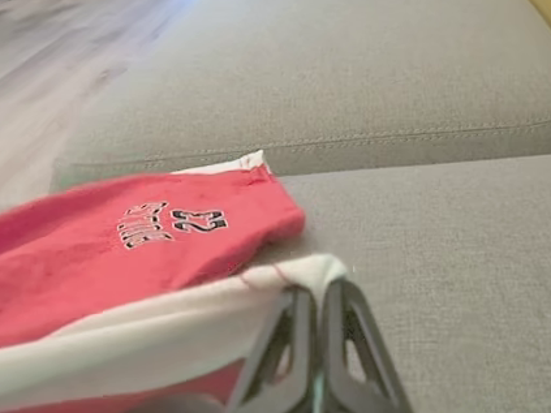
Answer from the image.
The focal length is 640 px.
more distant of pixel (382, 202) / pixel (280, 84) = Pixel (280, 84)
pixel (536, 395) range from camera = 23.2 centimeters
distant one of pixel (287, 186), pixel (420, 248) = Pixel (287, 186)
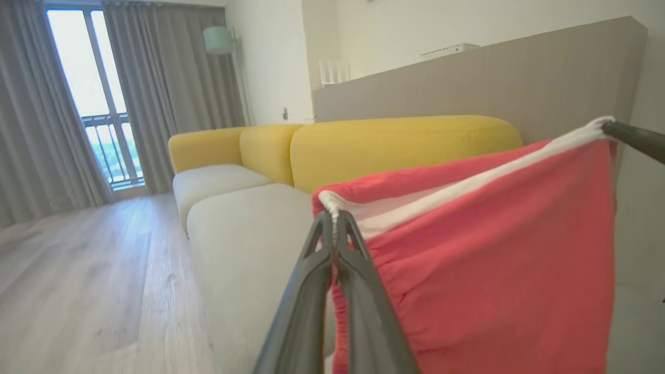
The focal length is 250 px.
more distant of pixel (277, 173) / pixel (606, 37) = Pixel (277, 173)
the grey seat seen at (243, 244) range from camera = 76.2 centimeters
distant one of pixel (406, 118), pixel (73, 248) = Pixel (73, 248)
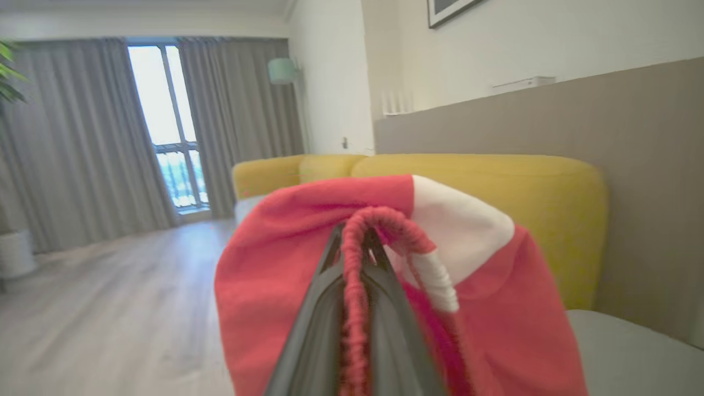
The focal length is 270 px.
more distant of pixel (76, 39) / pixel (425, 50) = Pixel (76, 39)
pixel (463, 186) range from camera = 82.5 centimeters
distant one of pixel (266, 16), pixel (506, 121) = Pixel (266, 16)
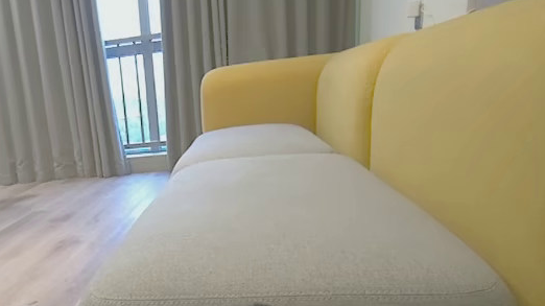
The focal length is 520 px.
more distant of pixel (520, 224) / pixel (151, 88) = Pixel (151, 88)
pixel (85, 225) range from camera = 236.1 centimeters
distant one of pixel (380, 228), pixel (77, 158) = Pixel (77, 158)
